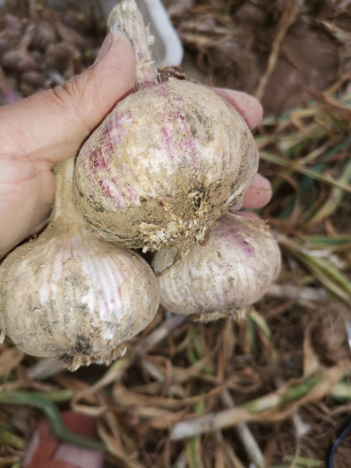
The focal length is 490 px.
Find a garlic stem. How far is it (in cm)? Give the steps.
Position in the image: (64, 190)
Endpoints: (64, 218), (66, 159)
Apparent span = sqrt((66 - 64)^2 + (218 - 159)^2) = 59 px
Physical span ≈ 2.5 cm
Distance from the camera = focal length * physical span / apparent span = 490 * 2.5 / 59 = 20.8 cm
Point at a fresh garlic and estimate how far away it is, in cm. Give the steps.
Position in the image: (220, 269)
Endpoints: (161, 298), (276, 242)
Apparent span = sqrt((276 - 161)^2 + (298 - 242)^2) = 128 px
Physical span ≈ 5.3 cm
Distance from the camera = focal length * physical span / apparent span = 490 * 5.3 / 128 = 20.3 cm
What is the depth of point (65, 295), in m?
0.174
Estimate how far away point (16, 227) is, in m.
0.212
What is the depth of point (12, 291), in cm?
17.8
